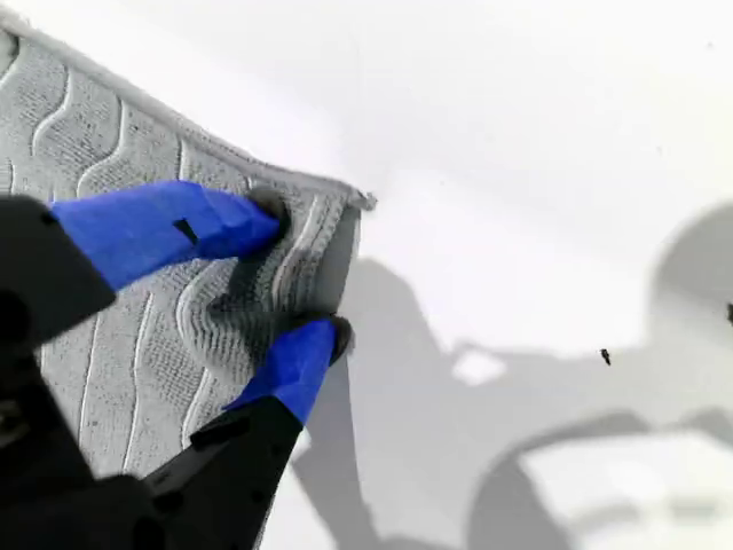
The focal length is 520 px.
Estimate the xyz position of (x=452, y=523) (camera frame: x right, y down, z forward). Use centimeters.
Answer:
(2.1, 6.4, 13.4)

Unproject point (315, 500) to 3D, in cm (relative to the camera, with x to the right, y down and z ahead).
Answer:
(-1.6, 6.7, 15.5)

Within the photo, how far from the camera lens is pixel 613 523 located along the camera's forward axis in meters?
0.12

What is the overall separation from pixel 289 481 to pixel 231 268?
2.69 inches

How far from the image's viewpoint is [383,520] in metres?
0.14

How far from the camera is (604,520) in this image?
117 millimetres

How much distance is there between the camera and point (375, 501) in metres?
0.14

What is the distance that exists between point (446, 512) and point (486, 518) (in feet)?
0.03

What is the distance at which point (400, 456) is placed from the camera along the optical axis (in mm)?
139

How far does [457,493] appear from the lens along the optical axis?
0.436 ft

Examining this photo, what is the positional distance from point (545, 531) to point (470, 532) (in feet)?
0.06

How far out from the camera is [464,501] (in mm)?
132

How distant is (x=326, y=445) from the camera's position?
0.15 meters

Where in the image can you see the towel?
(104,125)
